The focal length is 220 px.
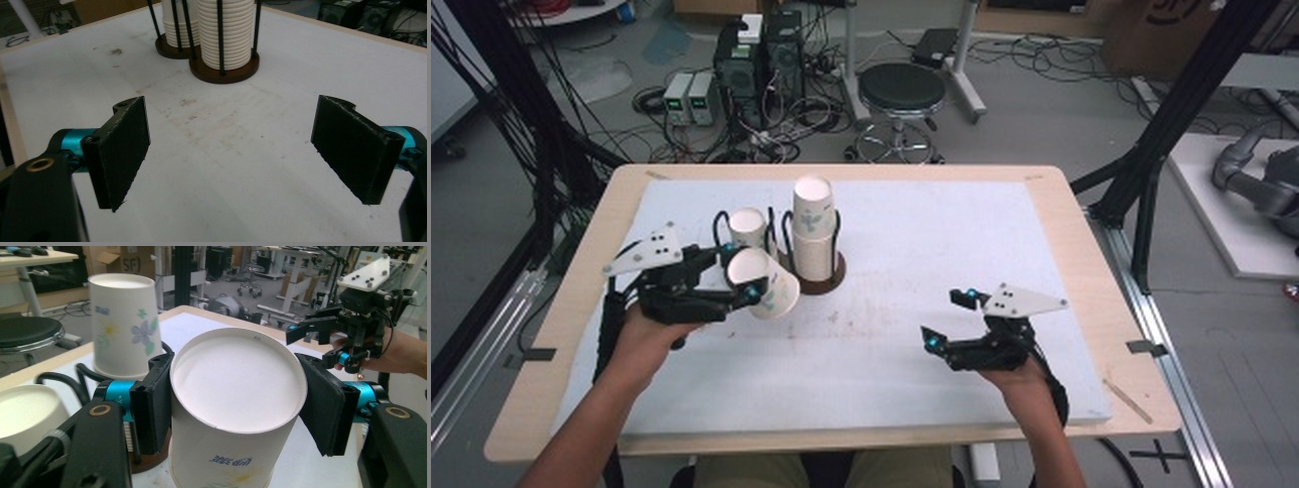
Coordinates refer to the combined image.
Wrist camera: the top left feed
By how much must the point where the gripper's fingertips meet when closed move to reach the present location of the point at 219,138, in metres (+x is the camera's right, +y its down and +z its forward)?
(-0.003, 0.012, 0.121)

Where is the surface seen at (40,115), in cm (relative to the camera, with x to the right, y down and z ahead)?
(-22.2, -0.7, 27.9)

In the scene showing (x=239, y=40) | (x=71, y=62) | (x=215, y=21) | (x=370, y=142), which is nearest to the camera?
(x=370, y=142)

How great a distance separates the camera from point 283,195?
0.184 m

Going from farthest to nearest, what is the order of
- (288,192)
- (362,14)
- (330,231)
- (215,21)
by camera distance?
1. (362,14)
2. (215,21)
3. (288,192)
4. (330,231)

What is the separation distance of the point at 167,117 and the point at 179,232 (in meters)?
0.133

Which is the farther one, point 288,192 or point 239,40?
point 239,40

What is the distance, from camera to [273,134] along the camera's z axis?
0.232 m

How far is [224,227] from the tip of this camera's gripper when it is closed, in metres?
0.094

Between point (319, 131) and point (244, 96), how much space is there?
0.181 meters

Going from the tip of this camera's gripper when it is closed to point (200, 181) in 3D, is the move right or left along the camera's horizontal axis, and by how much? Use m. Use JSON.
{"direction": "left", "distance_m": 0.020}

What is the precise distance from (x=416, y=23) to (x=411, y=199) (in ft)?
7.743

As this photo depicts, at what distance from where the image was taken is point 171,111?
270 mm

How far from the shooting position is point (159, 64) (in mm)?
354

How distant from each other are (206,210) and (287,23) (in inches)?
16.13

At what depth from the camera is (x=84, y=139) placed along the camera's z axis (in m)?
0.071

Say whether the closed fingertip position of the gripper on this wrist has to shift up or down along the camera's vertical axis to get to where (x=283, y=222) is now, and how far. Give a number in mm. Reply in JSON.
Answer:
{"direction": "down", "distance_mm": 72}

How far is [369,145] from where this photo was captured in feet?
0.244

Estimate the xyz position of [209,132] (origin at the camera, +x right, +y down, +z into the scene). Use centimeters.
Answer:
(-0.4, 1.3, 24.0)

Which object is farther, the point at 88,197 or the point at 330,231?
the point at 88,197

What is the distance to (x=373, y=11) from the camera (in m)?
1.459

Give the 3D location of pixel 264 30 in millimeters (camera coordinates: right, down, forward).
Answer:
(99, -175, 424)

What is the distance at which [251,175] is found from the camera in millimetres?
200

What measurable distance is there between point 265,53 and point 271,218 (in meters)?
0.270

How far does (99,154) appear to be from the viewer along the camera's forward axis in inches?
2.68

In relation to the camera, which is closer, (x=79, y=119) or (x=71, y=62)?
(x=79, y=119)

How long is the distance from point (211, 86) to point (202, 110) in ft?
0.164
